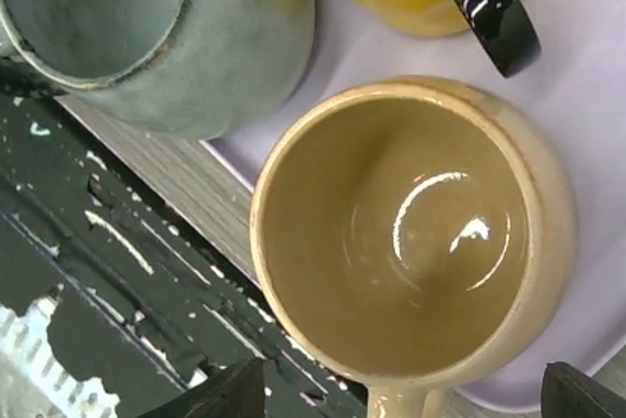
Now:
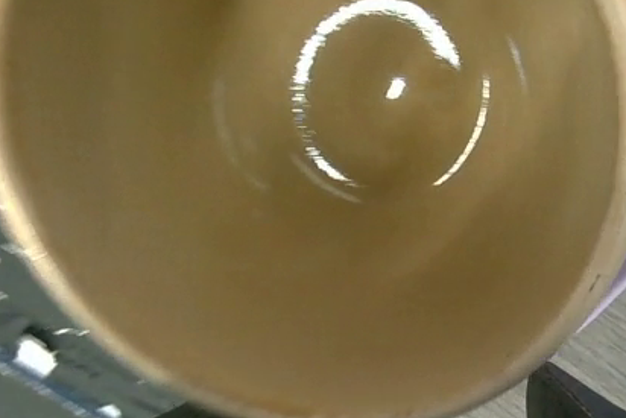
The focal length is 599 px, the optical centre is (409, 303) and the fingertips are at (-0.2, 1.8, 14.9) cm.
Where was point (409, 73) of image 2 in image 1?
[461, 219]
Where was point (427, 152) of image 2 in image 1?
[469, 266]
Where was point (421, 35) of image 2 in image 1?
[470, 198]
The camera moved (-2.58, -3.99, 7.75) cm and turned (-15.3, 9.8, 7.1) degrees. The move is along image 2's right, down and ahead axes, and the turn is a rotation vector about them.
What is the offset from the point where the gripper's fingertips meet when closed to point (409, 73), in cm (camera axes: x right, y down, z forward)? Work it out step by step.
In image 1: (461, 219)
Lens distortion: small
Corrected for the turn = (461, 219) rotated by (15.3, -9.8, -7.1) degrees = (336, 45)
Disparity in x = 336 − 409 = -73 px
Pixels from centre = 336 − 409 = -73 px
Depth = (focal length × move right − pixels from centre × move ahead) / disparity = (599 × (-2.58) − (-73) × 7.75) / (-73) = (-1545.42 − (-565.75)) / (-73) = -979.67 / (-73) = 13.4 cm
Right of the camera = (x − centre x) × depth / focal length = (409 − 409) × 13.4 / 599 = 0.0 cm
Down from the camera = (y − centre y) × depth / focal length = (73 − 303) × 13.4 / 599 = -5.1 cm
Offset = (right, down, depth) − fingertips = (0.0, -5.1, 13.4) − (-0.2, 1.8, 14.9) = (0.2, -6.9, -1.5) cm
Would closing now pinch that exact spot? no
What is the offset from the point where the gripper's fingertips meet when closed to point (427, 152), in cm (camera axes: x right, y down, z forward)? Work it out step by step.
In image 1: (469, 266)
Lens distortion: small
Corrected for the turn = (469, 266) rotated by (15.3, -9.8, -7.1) degrees = (351, 98)
Disparity in x = 351 − 427 = -76 px
Pixels from centre = 351 − 409 = -58 px
Depth = (focal length × move right − pixels from centre × move ahead) / disparity = (599 × (-2.58) − (-58) × 7.75) / (-76) = (-1545.42 − (-449.5)) / (-76) = -1095.92 / (-76) = 14.4 cm
Right of the camera = (x − centre x) × depth / focal length = (427 − 409) × 14.4 / 599 = 0.4 cm
Down from the camera = (y − centre y) × depth / focal length = (152 − 303) × 14.4 / 599 = -3.6 cm
Offset = (right, down, depth) − fingertips = (0.4, -3.6, 14.4) − (-0.2, 1.8, 14.9) = (0.6, -5.4, -0.5) cm
Would closing now pinch that exact spot? no
